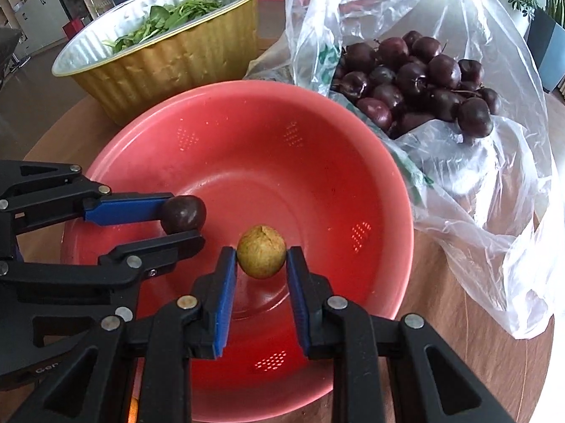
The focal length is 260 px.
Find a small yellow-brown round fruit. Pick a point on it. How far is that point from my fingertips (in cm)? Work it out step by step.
Where the fingertips would meet: pixel (262, 261), depth ≈ 12.9 cm
Small yellow-brown round fruit: pixel (262, 252), depth ≈ 11.5 cm
Forward = object depth - fingertip depth = 11.5 - 12.9 = -1.4 cm
Right of the fingertips ≈ 0.0 cm
Down from the fingertips ≈ -0.8 cm
Total distance = √(forward² + right² + down²) = √((-1.4)² + 0.0² + (-0.8)²) = 1.6 cm
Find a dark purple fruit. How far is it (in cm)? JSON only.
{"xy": [184, 213], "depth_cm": 14.0}
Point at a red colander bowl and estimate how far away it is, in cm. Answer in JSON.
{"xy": [243, 133], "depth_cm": 18.1}
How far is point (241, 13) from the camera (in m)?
0.18
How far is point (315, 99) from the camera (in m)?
0.15
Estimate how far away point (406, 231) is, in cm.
10.0
